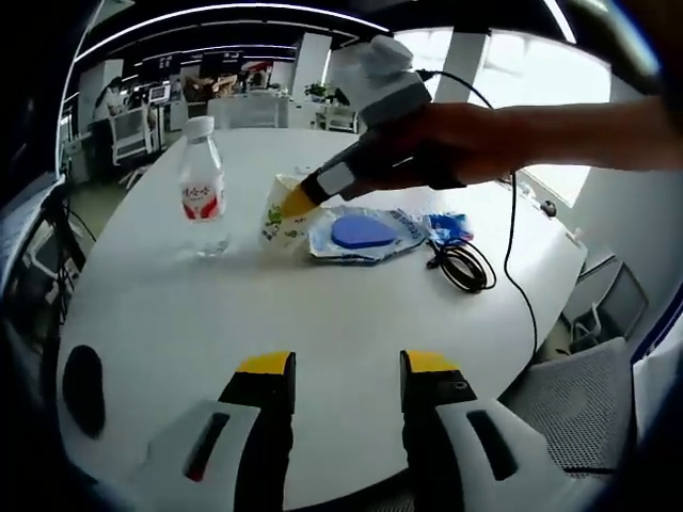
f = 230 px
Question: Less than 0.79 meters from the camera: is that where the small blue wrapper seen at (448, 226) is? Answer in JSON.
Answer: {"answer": true}

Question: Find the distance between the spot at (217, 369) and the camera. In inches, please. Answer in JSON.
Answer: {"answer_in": 6.3}

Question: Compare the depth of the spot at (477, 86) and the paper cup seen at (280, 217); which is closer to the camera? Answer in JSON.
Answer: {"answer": "paper cup seen at (280, 217)"}

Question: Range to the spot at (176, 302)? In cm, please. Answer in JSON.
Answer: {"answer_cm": 19.5}

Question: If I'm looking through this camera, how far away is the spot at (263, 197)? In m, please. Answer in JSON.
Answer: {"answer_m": 0.393}

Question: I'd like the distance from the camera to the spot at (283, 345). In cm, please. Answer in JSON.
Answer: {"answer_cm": 19.8}

